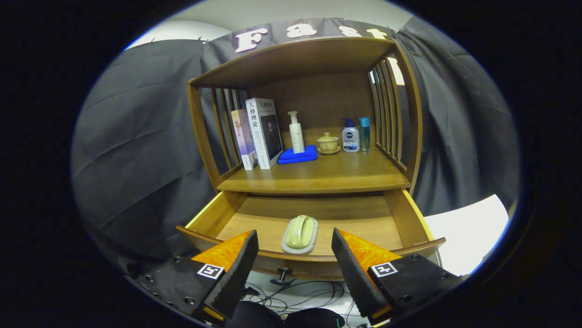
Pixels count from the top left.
What's the camera's distance to the folded blue cloth at x=302, y=157, in centimetres? No need to be exact. Spell it out.
Fifty-two centimetres
What's the camera's distance to the point at x=270, y=173, in centimetres? No need to be exact. Spell it out.
Forty-seven centimetres
What's the camera's distance to the saucer at x=329, y=152, in centimetres? No need to be exact. Spell it out.
Fifty-four centimetres
What's the camera's distance to the white-and-blue pump bottle at x=350, y=135, in centimetres? No need to be exact. Spell it out.
Fifty-one centimetres
